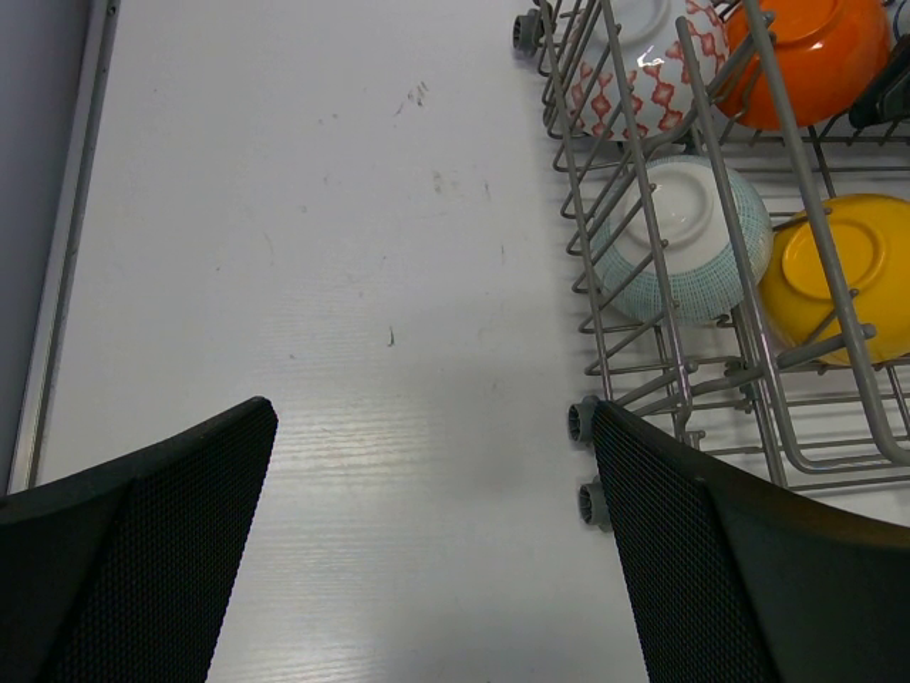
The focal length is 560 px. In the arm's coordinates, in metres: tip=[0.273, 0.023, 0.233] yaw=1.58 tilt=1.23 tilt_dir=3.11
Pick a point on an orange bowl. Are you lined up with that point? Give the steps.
Orange bowl: pixel (832, 46)
Spot straight below the gripper: (409, 491)
Error right in the picture ≈ 0.263 m
Error up in the picture ≈ 0.276 m
Picture right, in the arm's axes = (cos(yaw), sin(yaw)) = (cos(1.58), sin(1.58)) = (-0.009, 1.000)
Picture up, in the arm's axes = (-sin(yaw), cos(yaw)) = (-1.000, -0.009)
Move = error right × picture right + error up × picture up = 0.263 × (-0.009, 1.000) + 0.276 × (-1.000, -0.009) = (-0.278, 0.261) m
New position = tip + move = (0.273, 0.023) + (-0.278, 0.261) = (-0.005, 0.284) m
Length of the move = √((-0.278)² + 0.261²) = 0.381 m
Lined up (within 0.02 m)? 0.381 ≥ 0.02, so no
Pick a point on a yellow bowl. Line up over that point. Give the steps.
Yellow bowl: pixel (870, 224)
Spot straight below the gripper: (409, 491)
Error right in the picture ≈ 0.258 m
Error up in the picture ≈ 0.144 m
Picture right, in the arm's axes = (cos(yaw), sin(yaw)) = (cos(1.58), sin(1.58)) = (-0.009, 1.000)
Picture up, in the arm's axes = (-sin(yaw), cos(yaw)) = (-1.000, -0.009)
Move = error right × picture right + error up × picture up = 0.258 × (-0.009, 1.000) + 0.144 × (-1.000, -0.009) = (-0.146, 0.257) m
New position = tip + move = (0.273, 0.023) + (-0.146, 0.257) = (0.127, 0.280) m
Length of the move = √((-0.146)² + 0.257²) = 0.296 m
Lined up before moving (within 0.02 m)? 0.296 ≥ 0.02, so no
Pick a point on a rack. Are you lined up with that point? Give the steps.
Rack: pixel (829, 426)
Spot straight below the gripper: (409, 491)
Error right in the picture ≈ 0.301 m
Error up in the picture ≈ 0.050 m
Picture right, in the arm's axes = (cos(yaw), sin(yaw)) = (cos(1.58), sin(1.58)) = (-0.009, 1.000)
Picture up, in the arm's axes = (-sin(yaw), cos(yaw)) = (-1.000, -0.009)
Move = error right × picture right + error up × picture up = 0.301 × (-0.009, 1.000) + 0.050 × (-1.000, -0.009) = (-0.053, 0.301) m
New position = tip + move = (0.273, 0.023) + (-0.053, 0.301) = (0.220, 0.324) m
Length of the move = √((-0.053)² + 0.301²) = 0.306 m
Lined up (within 0.02 m)? 0.306 ≥ 0.02, so no
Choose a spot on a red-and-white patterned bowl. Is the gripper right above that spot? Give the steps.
Red-and-white patterned bowl: pixel (649, 41)
Spot straight below the gripper: (409, 491)
Error right in the picture ≈ 0.138 m
Error up in the picture ≈ 0.268 m
Picture right, in the arm's axes = (cos(yaw), sin(yaw)) = (cos(1.58), sin(1.58)) = (-0.009, 1.000)
Picture up, in the arm's axes = (-sin(yaw), cos(yaw)) = (-1.000, -0.009)
Move = error right × picture right + error up × picture up = 0.138 × (-0.009, 1.000) + 0.268 × (-1.000, -0.009) = (-0.269, 0.136) m
New position = tip + move = (0.273, 0.023) + (-0.269, 0.136) = (0.004, 0.159) m
Length of the move = √((-0.269)² + 0.136²) = 0.301 m
Lined up (within 0.02 m)? 0.301 ≥ 0.02, so no
